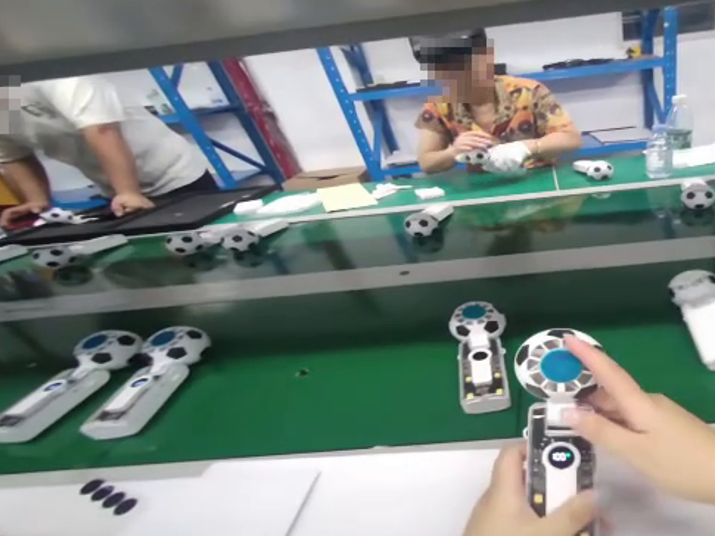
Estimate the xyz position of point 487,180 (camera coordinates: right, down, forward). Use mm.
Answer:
(356, -336, 1303)

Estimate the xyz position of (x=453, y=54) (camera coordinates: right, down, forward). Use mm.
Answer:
(235, -742, 1197)

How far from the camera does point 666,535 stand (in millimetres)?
265

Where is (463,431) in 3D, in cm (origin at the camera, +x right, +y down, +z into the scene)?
(13.7, 29.6, 62.8)

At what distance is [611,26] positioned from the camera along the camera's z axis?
2545 mm

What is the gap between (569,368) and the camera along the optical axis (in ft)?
0.92

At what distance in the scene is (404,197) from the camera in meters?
1.33

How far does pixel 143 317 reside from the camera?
7.597 ft

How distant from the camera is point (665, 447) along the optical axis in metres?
0.22

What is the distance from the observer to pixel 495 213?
1.26 m

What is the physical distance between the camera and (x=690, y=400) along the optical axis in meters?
0.39

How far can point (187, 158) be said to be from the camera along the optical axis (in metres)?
2.23
